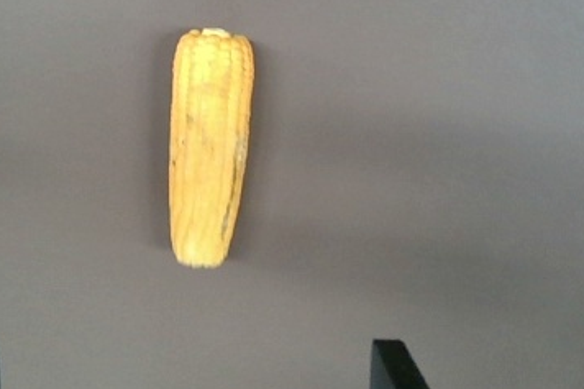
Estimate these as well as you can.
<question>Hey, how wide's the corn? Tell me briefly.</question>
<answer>47 mm</answer>
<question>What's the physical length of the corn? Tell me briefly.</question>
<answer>It's about 154 mm long.</answer>
